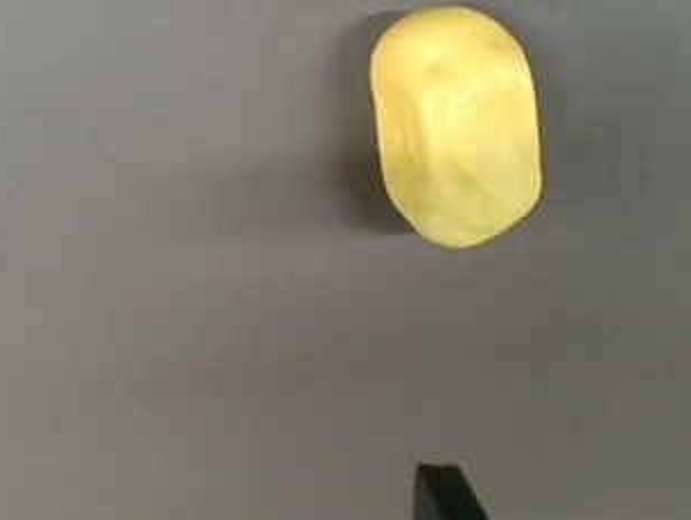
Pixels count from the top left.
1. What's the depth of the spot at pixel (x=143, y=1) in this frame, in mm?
322
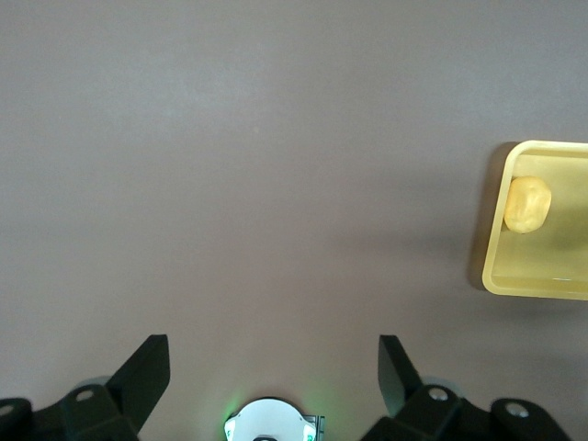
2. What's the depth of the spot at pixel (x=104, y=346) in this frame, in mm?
701
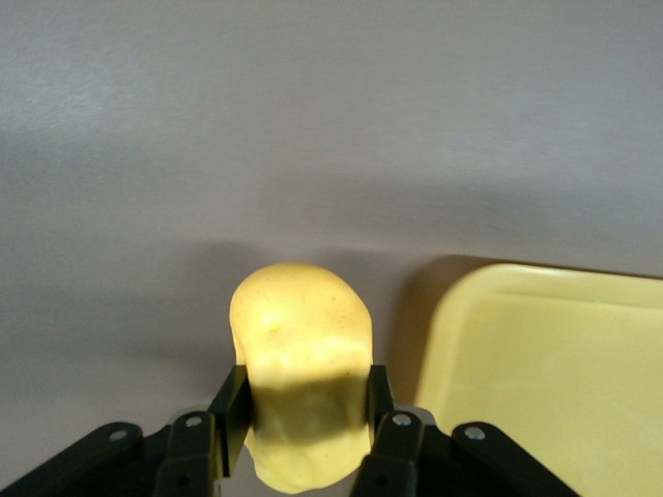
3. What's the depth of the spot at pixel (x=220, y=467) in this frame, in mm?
117
